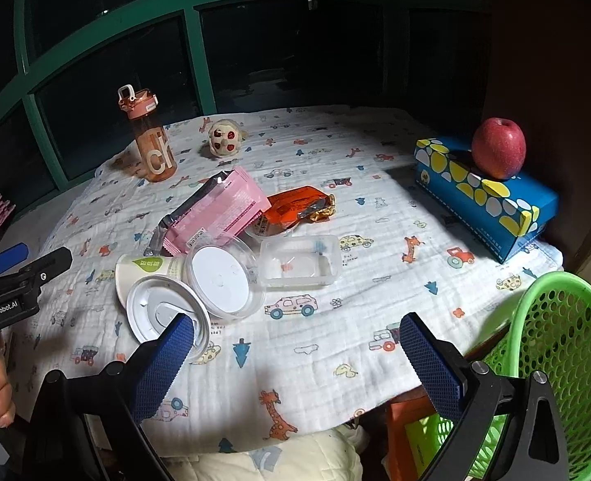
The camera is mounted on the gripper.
1. Depth to the red apple at pixel [498, 147], please.
~22.5 centimeters
2. Please report the distance between the lens and the point at [291, 445].
~23.1 centimeters
3. Give the range difference of the point at [421, 198] relative to the point at [465, 162].
~8.4 centimeters
4. camera to the point at [332, 274] distance pls
~28.9 centimeters
5. Depth to the point at [428, 439], please.
~26.0 centimeters
